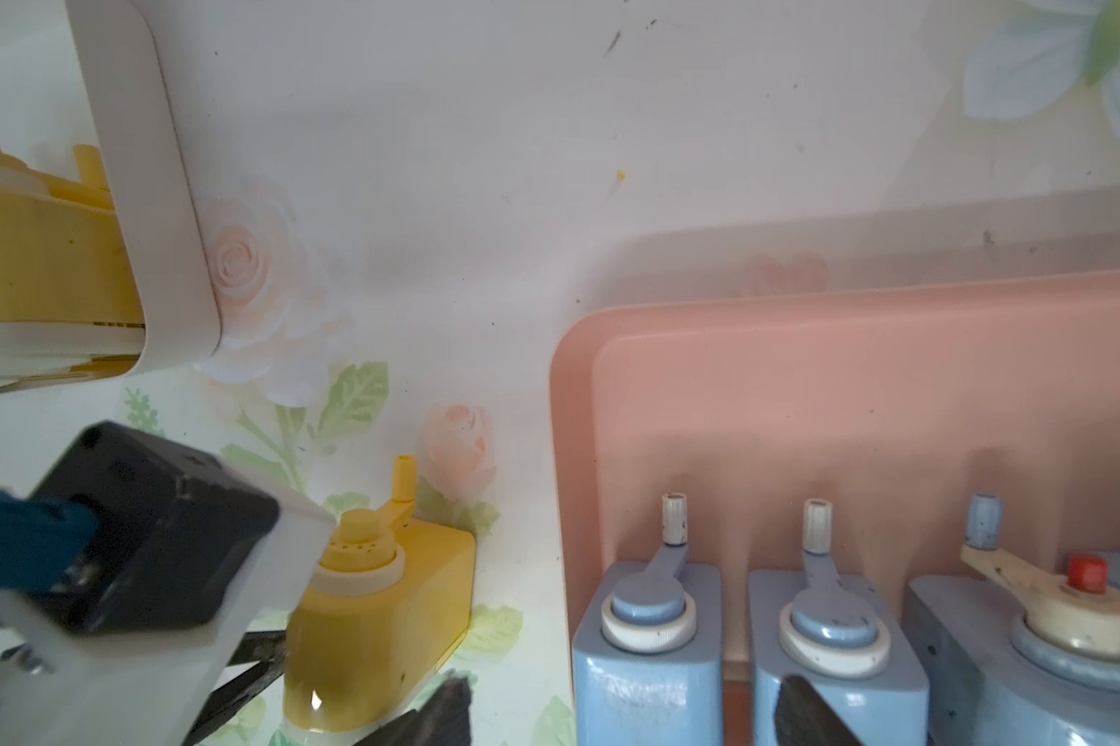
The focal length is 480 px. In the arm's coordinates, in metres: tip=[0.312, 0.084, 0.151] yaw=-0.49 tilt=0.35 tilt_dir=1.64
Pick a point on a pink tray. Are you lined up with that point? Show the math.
Pink tray: pixel (1050, 392)
Spot straight below the gripper: (678, 498)
Offset right in the image: about 0.149 m
Offset up in the image: about 0.048 m
Image right, in the arm's axes = (cos(yaw), sin(yaw)) = (cos(-0.49), sin(-0.49)) = (0.882, -0.471)
Image up, in the arm's axes = (-sin(yaw), cos(yaw)) = (0.471, 0.882)
Move = offset right * image right + offset up * image up = 0.149 * (0.882, -0.471) + 0.048 * (0.471, 0.882) = (0.154, -0.028) m
Target = tip + move = (0.312, 0.084) + (0.154, -0.028) = (0.466, 0.056) m
Length of the move = sqrt(0.154^2 + (-0.028)^2) = 0.157 m
Lined up (within 0.02 m)? 0.157 >= 0.02, so no
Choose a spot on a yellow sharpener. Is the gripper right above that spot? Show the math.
Yellow sharpener: pixel (381, 616)
Spot straight below the gripper: (678, 498)
Offset right in the image: about -0.107 m
Offset up in the image: about -0.033 m
Image right, in the arm's axes = (cos(yaw), sin(yaw)) = (cos(-0.49), sin(-0.49)) = (0.882, -0.471)
Image up, in the arm's axes = (-sin(yaw), cos(yaw)) = (0.471, 0.882)
Move = offset right * image right + offset up * image up = -0.107 * (0.882, -0.471) + (-0.033) * (0.471, 0.882) = (-0.110, 0.021) m
Target = tip + move = (0.312, 0.084) + (-0.110, 0.021) = (0.202, 0.105) m
Length of the move = sqrt((-0.110)^2 + 0.021^2) = 0.112 m
Lined up (within 0.02 m)? 0.112 >= 0.02, so no
